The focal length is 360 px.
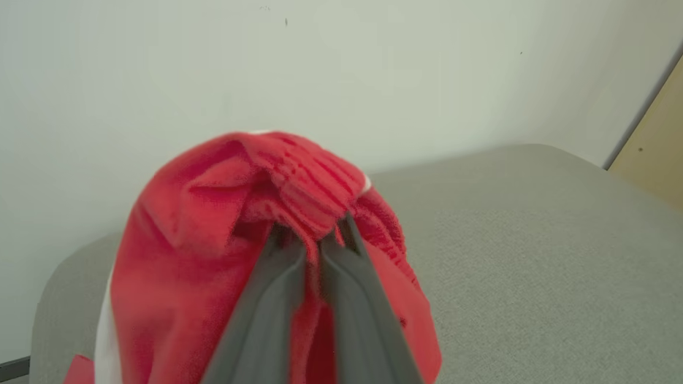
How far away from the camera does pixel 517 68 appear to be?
2.194 ft

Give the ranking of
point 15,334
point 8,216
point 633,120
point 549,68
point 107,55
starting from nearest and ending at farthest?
point 107,55, point 8,216, point 15,334, point 549,68, point 633,120

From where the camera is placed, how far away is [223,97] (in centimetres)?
46.4

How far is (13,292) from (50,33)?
1.460 feet

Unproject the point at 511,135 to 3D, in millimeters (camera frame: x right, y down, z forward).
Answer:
(342, -115, 783)

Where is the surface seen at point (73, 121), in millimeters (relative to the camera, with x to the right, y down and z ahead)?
(-319, -85, 392)

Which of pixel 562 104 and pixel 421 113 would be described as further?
pixel 562 104

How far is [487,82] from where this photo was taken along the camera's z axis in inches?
26.13

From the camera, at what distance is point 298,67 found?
0.486 metres

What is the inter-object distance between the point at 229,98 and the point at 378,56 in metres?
0.221

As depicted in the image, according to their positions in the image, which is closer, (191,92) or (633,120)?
(191,92)

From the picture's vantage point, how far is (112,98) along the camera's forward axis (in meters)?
0.397

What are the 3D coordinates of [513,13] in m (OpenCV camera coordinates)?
(0.264, -0.276, 0.589)

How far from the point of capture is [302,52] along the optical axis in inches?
18.66

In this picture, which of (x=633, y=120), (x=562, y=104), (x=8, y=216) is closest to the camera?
(x=8, y=216)

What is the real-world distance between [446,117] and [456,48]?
12.9cm

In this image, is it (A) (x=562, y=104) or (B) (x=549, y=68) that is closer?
(B) (x=549, y=68)

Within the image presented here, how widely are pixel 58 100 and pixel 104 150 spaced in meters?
0.083

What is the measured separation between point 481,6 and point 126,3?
1.562ft

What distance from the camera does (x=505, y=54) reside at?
0.638 meters

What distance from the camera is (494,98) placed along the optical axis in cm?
70.0

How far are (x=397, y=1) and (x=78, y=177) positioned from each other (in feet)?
1.588

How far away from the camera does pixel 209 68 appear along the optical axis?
429 mm
